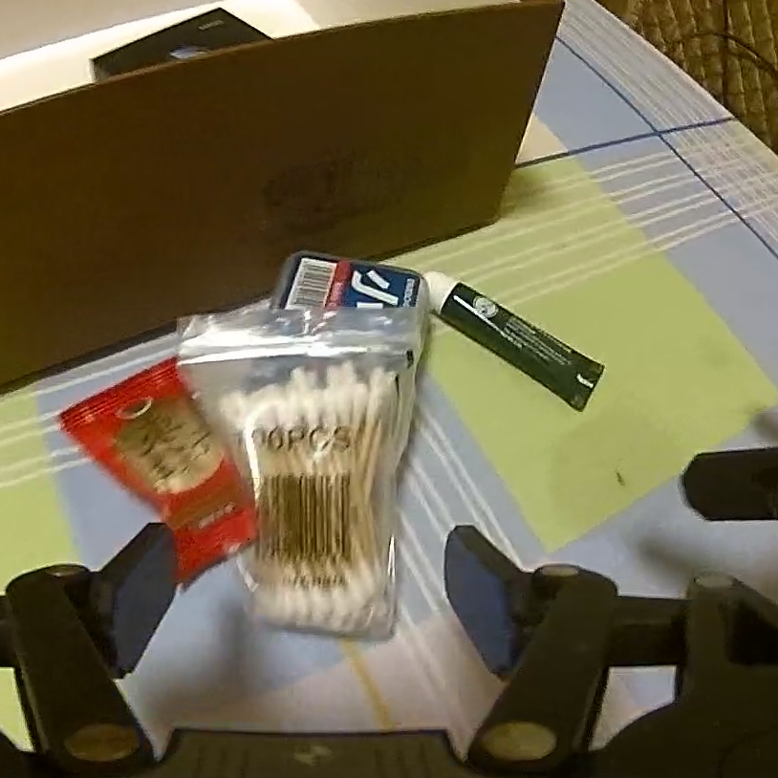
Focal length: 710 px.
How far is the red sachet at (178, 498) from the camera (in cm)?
23.9
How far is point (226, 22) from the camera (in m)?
0.329
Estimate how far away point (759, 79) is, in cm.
70.3
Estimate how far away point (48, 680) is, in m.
0.069
